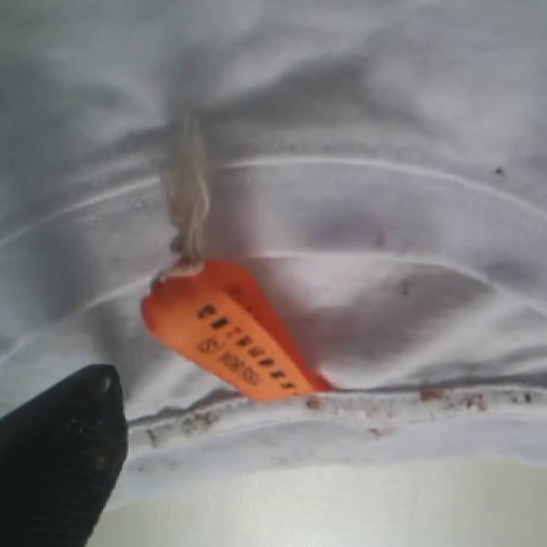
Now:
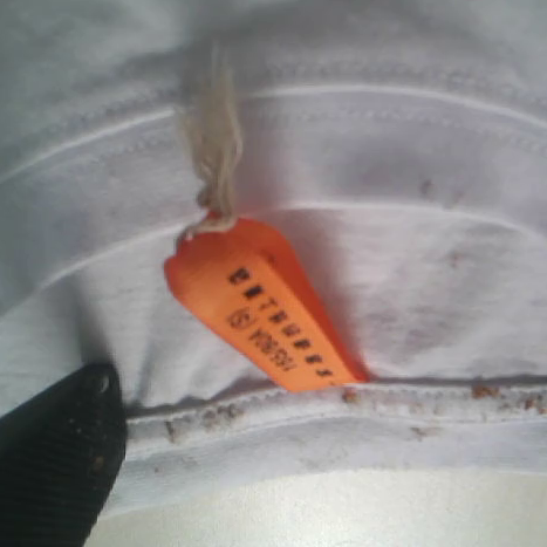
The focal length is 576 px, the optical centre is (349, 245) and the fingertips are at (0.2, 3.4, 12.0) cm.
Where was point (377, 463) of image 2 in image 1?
[341, 459]
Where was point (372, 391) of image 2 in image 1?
[333, 399]
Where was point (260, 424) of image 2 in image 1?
[234, 428]
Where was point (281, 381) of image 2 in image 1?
[250, 393]
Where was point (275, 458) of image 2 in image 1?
[249, 457]
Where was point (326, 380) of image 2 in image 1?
[290, 391]
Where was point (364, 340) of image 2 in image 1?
[325, 358]
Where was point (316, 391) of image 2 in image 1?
[283, 400]
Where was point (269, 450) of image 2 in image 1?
[243, 450]
